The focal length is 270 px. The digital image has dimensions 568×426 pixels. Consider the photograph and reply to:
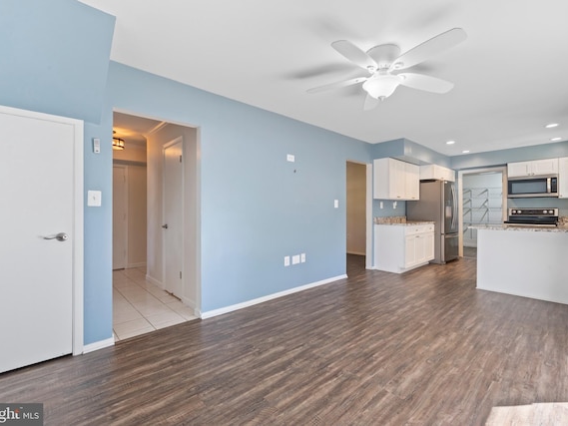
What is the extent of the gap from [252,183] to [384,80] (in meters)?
1.89

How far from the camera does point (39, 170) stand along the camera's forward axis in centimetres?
217

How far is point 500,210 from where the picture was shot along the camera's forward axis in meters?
7.93

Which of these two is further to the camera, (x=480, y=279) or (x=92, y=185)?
(x=480, y=279)

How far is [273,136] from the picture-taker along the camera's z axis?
3.73 meters

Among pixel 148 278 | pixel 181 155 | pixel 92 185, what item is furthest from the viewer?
pixel 148 278

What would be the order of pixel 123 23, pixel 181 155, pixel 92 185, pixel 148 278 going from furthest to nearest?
pixel 148 278, pixel 181 155, pixel 92 185, pixel 123 23

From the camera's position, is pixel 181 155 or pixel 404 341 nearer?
pixel 404 341

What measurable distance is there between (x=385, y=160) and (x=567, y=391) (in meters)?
4.06

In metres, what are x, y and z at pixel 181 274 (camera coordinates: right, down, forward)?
(-1.34, 0.81, 3.66)

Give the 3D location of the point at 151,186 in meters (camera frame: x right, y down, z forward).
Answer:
(-2.17, -0.44, 4.60)

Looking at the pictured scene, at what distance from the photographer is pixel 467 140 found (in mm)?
5099

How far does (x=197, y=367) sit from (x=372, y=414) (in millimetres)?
1286

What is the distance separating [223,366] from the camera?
2.12 meters

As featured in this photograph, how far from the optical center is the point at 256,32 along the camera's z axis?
2073 mm

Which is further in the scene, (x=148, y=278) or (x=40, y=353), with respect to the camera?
(x=148, y=278)

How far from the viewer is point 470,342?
2407mm

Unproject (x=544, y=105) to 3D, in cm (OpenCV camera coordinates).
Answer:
(328, -136, 334)

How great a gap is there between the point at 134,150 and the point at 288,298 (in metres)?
4.32

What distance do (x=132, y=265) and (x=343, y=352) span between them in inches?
198

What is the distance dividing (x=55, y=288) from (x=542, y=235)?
5.53 meters

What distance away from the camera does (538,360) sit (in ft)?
6.88

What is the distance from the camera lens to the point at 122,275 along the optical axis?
505 centimetres
